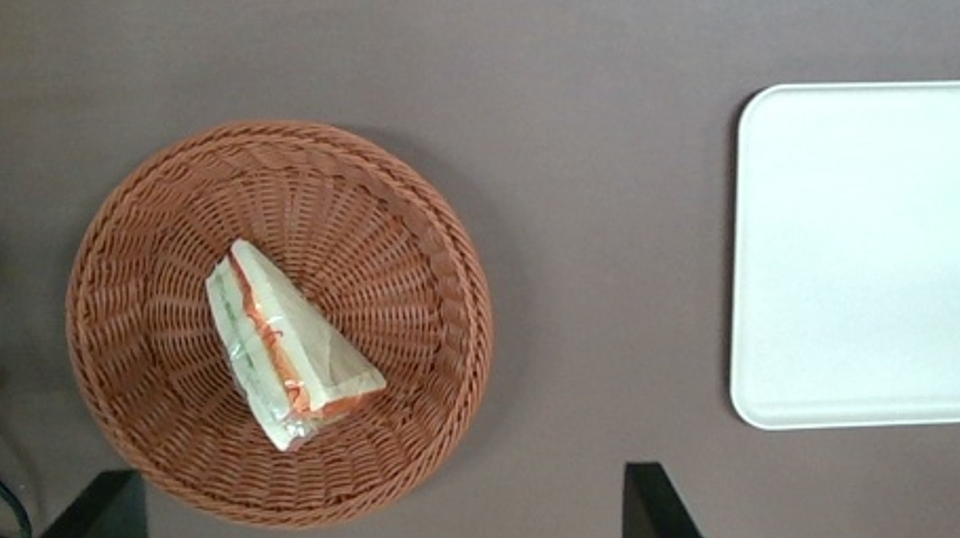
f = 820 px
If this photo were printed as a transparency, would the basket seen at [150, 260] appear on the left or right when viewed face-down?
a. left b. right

b

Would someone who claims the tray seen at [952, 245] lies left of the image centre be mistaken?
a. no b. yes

b

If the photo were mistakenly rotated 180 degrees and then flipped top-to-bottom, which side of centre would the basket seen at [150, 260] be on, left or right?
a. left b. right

b

